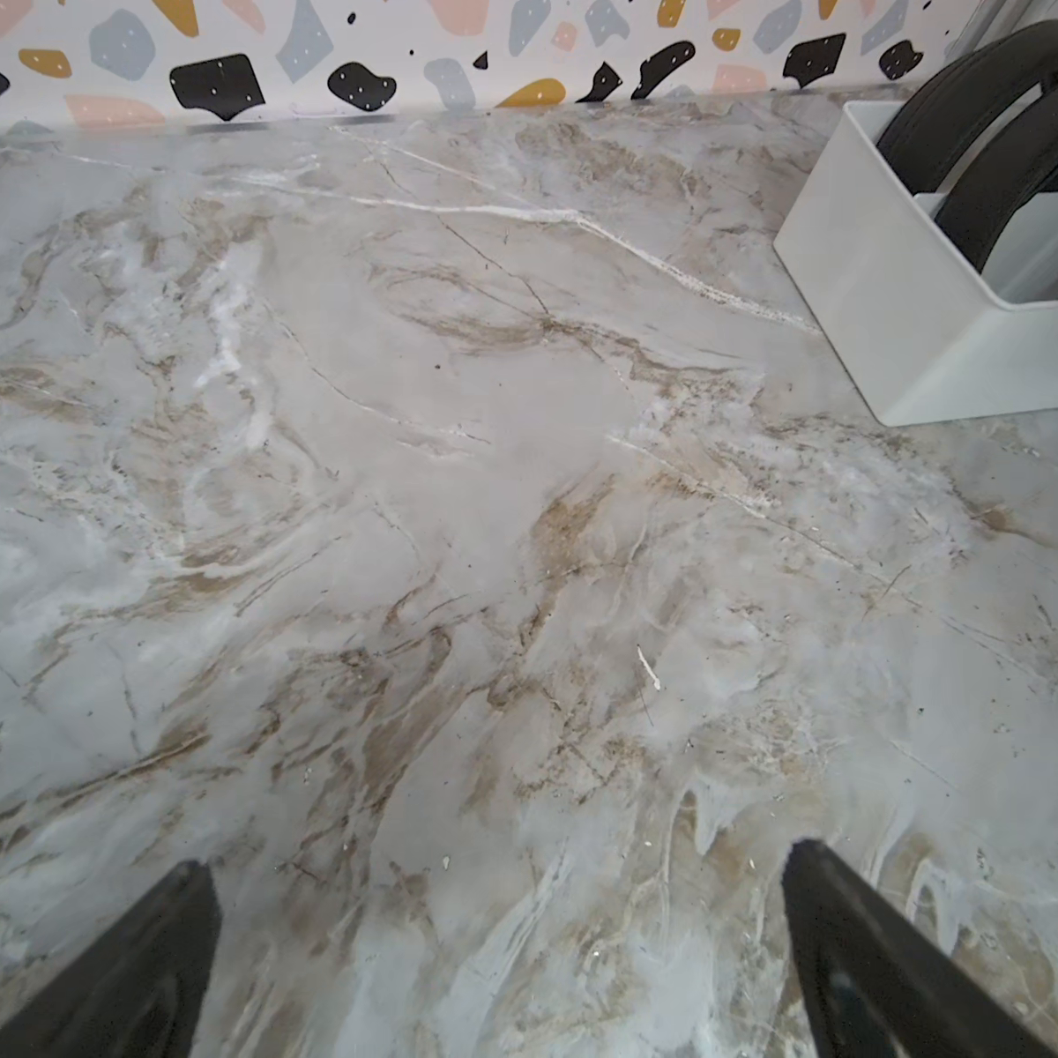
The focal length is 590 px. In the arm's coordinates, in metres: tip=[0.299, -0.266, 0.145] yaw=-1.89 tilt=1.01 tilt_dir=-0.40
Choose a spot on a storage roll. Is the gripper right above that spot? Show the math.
Storage roll: pixel (1024, 174)
Going straight down, the gripper lands at: (431, 910)
Error right in the picture ~ 0.242 m
Error up in the picture ~ 0.261 m
Picture right, in the arm's axes = (cos(yaw), sin(yaw)) = (cos(-1.89), sin(-1.89)) = (-0.314, -0.949)
Picture up, in the arm's axes = (-sin(yaw), cos(yaw)) = (0.949, -0.314)
Move = error right * picture right + error up * picture up = 0.242 * (-0.314, -0.949) + 0.261 * (0.949, -0.314) = (0.172, -0.312) m
Target = tip + move = (0.299, -0.266) + (0.172, -0.312) = (0.471, -0.578) m
Distance to move = sqrt(0.172**2 + (-0.312)**2) = 0.356 m
Lined up (within 0.02 m)? 0.356 >= 0.02, so no
